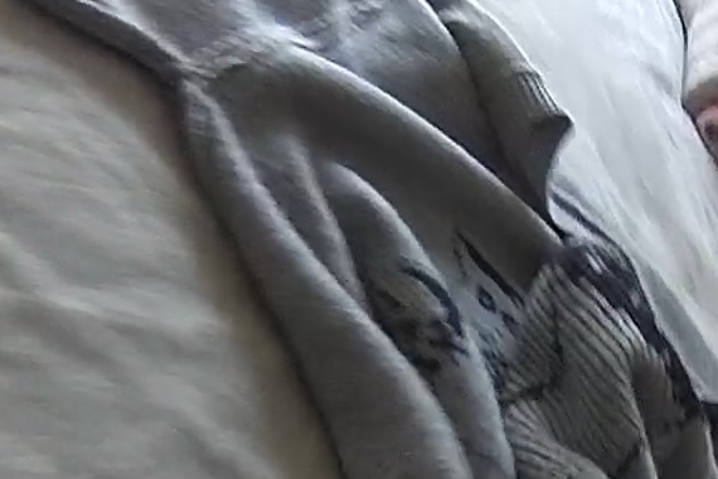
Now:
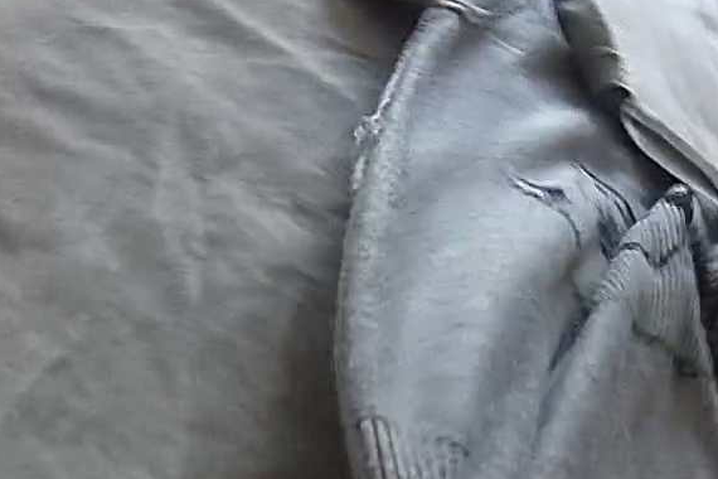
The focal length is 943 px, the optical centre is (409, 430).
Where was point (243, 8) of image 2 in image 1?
out of view
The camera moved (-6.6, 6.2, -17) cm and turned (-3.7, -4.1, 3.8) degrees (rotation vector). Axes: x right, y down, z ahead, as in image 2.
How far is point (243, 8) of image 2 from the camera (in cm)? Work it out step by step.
Same point in image 1: out of view, so can't triangulate
Depth by eye ≈ 29.9 cm
